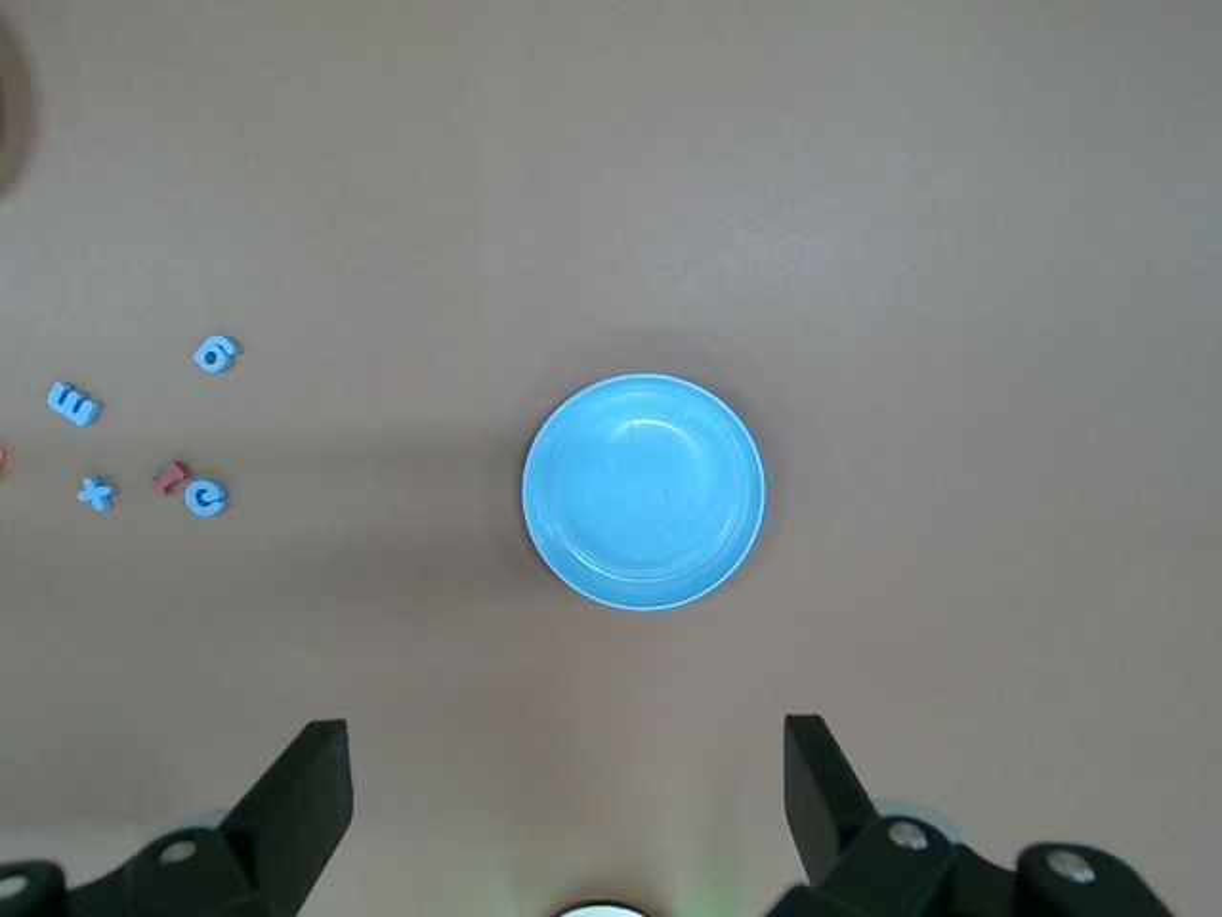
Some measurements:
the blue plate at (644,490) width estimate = 20 cm
